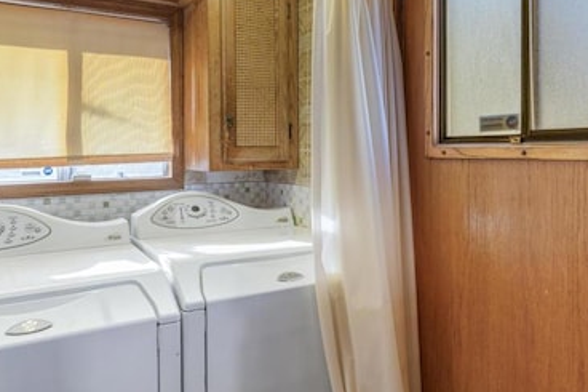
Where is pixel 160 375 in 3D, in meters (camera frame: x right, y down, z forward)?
(-0.37, 0.49, 1.35)

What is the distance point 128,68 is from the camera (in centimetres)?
220

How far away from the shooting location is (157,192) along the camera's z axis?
2318 mm

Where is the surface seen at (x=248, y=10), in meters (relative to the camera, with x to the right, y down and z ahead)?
(-0.22, -0.88, 2.10)

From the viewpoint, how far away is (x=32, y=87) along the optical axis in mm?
1985

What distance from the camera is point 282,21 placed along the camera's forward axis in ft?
7.18

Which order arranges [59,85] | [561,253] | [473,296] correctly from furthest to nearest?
1. [59,85]
2. [473,296]
3. [561,253]

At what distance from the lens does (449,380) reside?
149 cm

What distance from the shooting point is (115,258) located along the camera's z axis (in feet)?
5.65

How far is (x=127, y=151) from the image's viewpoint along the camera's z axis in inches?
87.4

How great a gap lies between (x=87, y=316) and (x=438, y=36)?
1.32 metres

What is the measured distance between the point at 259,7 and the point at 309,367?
158cm

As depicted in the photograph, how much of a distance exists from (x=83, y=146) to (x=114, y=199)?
285 mm

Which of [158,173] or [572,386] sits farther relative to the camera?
[158,173]

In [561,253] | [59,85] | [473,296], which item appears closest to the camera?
[561,253]

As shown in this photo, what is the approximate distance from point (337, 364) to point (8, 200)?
1.54 meters

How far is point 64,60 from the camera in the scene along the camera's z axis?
204 centimetres

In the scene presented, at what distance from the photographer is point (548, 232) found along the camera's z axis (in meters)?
1.16

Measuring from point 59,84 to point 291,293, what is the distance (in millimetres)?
1422

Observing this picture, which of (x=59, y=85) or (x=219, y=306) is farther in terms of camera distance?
(x=59, y=85)

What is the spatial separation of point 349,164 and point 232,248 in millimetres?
630

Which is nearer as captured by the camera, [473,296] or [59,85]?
[473,296]

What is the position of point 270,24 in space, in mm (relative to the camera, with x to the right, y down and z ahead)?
(-113, -838, 2163)
